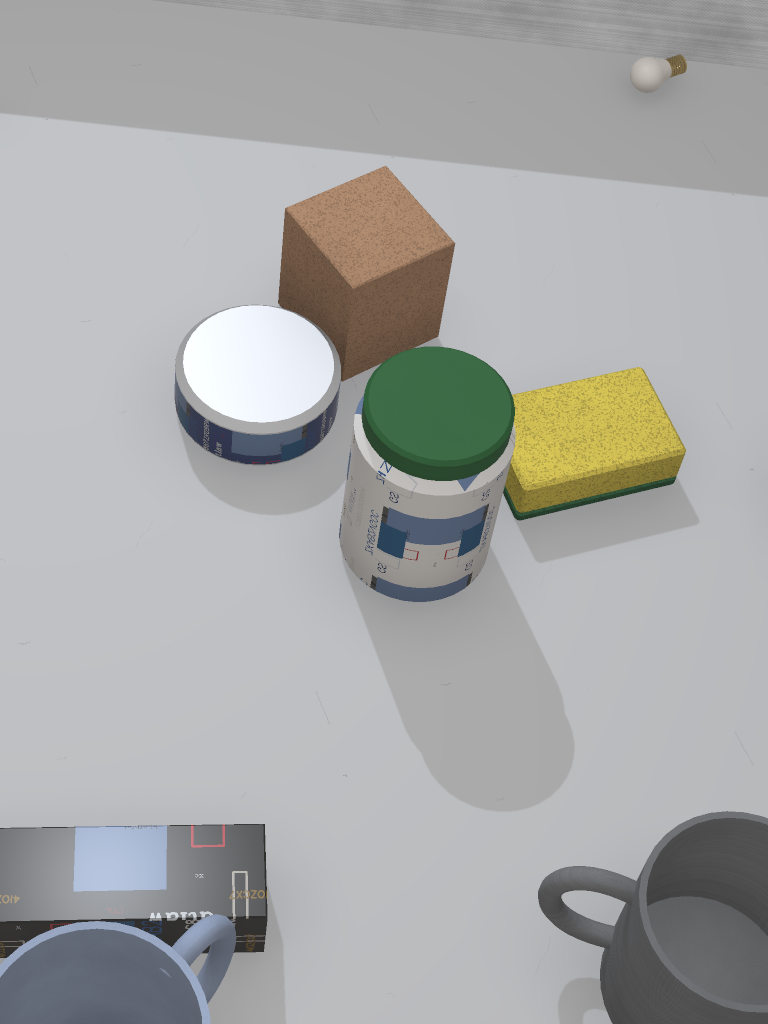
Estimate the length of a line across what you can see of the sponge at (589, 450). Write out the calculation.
Actual size ≈ 6.4 cm
Endpoints: (573, 381), (601, 500)
Size in the image = √((601 − 573)² + (500 − 381)²) = 122 px
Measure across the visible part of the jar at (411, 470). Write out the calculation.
Actual size ≈ 7.3 cm
Endpoints: (349, 455), (502, 493)
Size in the image = √((502 − 349)² + (493 − 455)²) = 158 px
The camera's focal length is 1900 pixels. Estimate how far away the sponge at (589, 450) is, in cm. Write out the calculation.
Distance from the camera = focal length × actual size / size in the image = 1900 × 6.4 / 122 = 99.7 cm
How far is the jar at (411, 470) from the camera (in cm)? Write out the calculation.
Distance from the camera = focal length × actual size / size in the image = 1900 × 7.3 / 158 = 87.8 cm
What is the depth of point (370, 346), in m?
1.00
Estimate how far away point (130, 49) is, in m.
1.14
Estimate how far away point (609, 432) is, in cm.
97.3
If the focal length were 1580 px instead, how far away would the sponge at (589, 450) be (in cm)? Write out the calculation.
Distance from the camera = focal length × actual size / size in the image = 1580 × 6.4 / 122 = 82.9 cm
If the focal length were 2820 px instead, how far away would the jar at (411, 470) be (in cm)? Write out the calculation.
Distance from the camera = focal length × actual size / size in the image = 2820 × 7.3 / 158 = 130.3 cm
